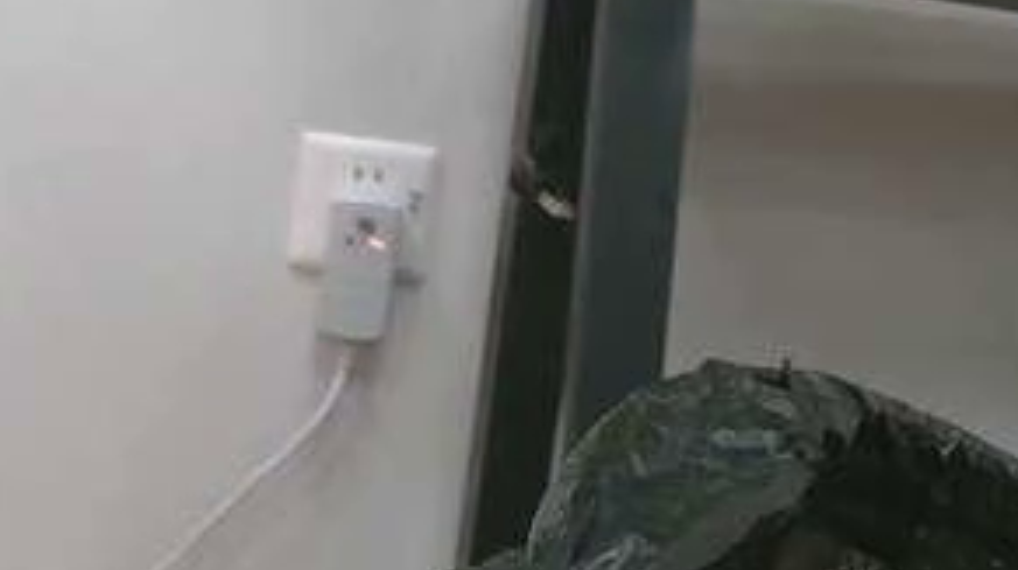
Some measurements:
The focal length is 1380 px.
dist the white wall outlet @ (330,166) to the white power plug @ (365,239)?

Straight line: 0.055 m.

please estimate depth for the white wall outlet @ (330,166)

Depth: 0.855 m.

